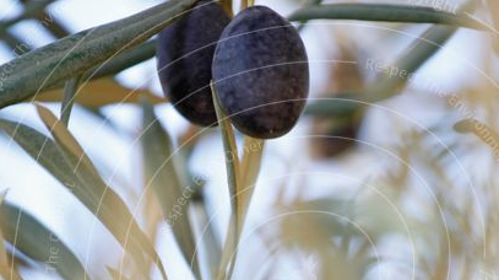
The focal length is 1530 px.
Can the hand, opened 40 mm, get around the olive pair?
yes
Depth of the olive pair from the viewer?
about 215 mm
